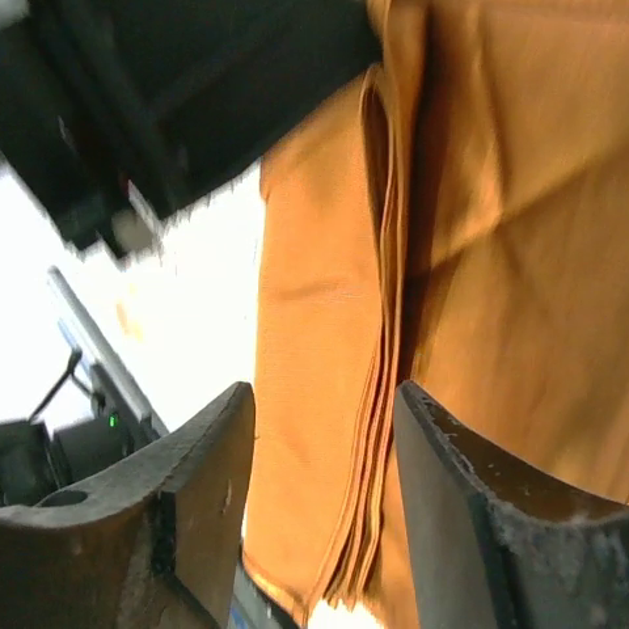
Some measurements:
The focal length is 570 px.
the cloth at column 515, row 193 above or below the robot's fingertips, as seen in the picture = above
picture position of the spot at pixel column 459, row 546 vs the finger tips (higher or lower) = lower
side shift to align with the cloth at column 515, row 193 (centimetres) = right 4.8
